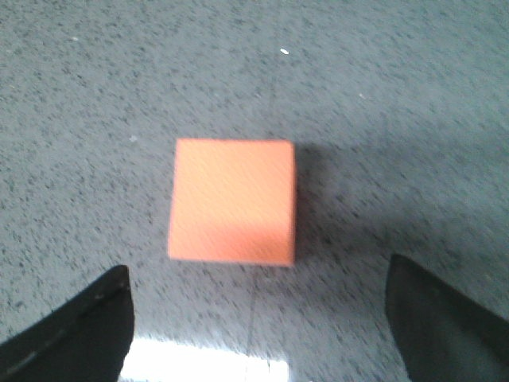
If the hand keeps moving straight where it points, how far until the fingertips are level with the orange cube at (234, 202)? About 3.2 in along the axis.
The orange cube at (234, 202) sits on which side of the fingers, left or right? Left, I think.
